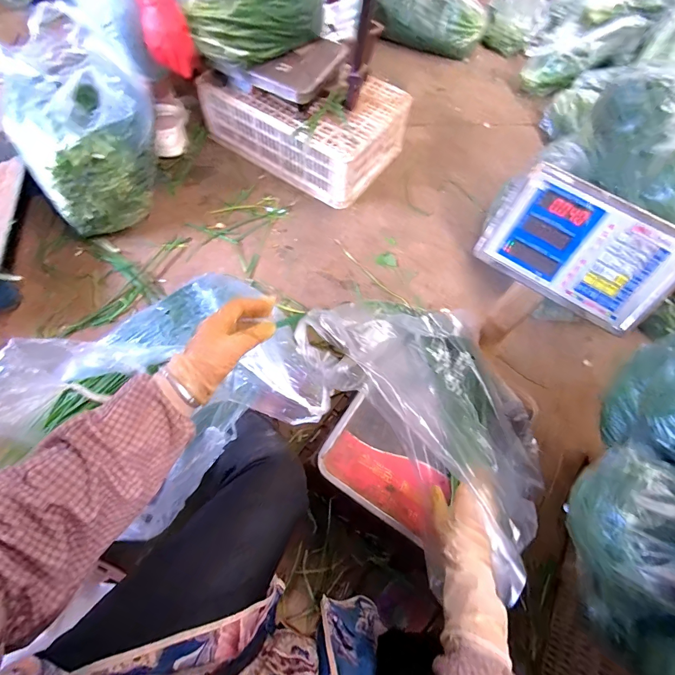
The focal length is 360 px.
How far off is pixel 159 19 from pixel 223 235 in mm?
486

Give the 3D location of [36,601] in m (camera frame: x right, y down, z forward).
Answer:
(-0.226, 0.198, 0.270)

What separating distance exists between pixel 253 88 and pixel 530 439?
1.152 m

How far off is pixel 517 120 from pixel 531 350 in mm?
966

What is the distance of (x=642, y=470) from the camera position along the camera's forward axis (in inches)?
14.81

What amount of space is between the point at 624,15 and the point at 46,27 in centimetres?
192.2

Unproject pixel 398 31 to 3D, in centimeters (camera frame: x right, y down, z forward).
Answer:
(25.6, -127.4, 149.4)

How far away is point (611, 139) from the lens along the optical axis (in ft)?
2.472

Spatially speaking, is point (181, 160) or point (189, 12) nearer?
point (189, 12)

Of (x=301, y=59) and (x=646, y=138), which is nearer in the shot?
(x=646, y=138)

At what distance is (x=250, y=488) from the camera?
0.449 metres

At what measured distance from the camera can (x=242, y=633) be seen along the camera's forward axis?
0.391 m

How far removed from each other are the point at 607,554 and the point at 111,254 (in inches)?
46.67

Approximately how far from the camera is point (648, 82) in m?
0.740

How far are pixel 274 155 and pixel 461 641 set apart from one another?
3.907 feet

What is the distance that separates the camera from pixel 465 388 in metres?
0.595

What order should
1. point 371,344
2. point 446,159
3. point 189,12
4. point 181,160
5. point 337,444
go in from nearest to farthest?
point 371,344
point 337,444
point 189,12
point 181,160
point 446,159

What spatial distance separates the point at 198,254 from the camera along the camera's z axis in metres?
1.026

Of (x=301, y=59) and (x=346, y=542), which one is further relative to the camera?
(x=301, y=59)

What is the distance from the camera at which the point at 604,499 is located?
375 mm

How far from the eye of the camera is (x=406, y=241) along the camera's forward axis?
3.859ft

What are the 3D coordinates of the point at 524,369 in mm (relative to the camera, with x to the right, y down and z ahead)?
(498, 84, 955)

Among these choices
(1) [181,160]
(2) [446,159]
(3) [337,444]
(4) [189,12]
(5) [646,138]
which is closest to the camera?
(3) [337,444]
